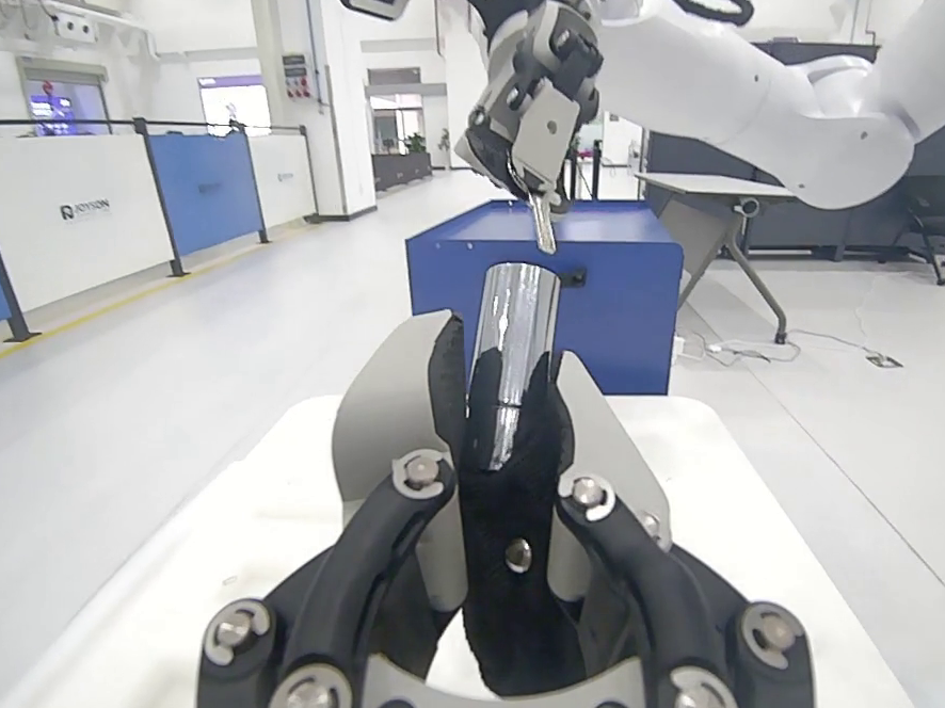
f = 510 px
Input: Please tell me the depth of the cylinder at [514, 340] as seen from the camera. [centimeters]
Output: I'd say 12.3 centimeters.
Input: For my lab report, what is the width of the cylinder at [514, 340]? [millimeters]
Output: 19 millimeters
